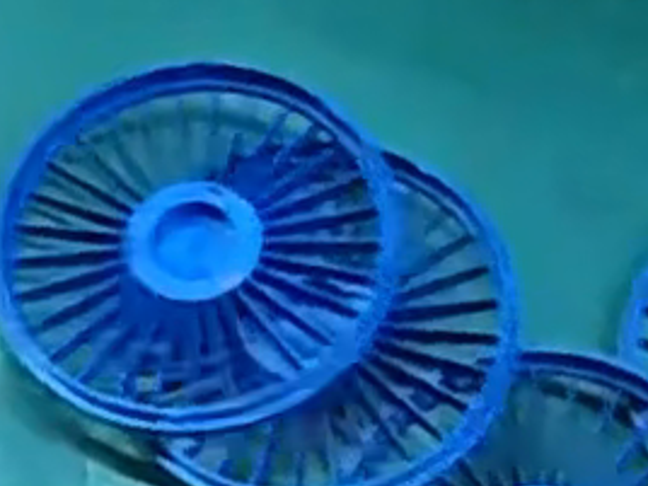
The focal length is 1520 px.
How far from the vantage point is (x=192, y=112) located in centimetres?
35.3

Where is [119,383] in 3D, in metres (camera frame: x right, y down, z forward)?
(-0.043, 0.030, 0.323)

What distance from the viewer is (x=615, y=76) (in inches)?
15.26

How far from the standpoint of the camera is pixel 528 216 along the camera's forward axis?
364 millimetres

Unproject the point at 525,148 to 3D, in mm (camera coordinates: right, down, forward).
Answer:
(49, -23, 374)

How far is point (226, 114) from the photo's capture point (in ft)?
1.156

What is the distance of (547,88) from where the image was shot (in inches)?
15.12

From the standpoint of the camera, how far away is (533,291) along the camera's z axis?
352 mm

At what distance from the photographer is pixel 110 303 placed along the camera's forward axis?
32.8cm

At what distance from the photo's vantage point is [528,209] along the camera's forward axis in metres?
0.365

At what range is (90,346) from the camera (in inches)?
12.80
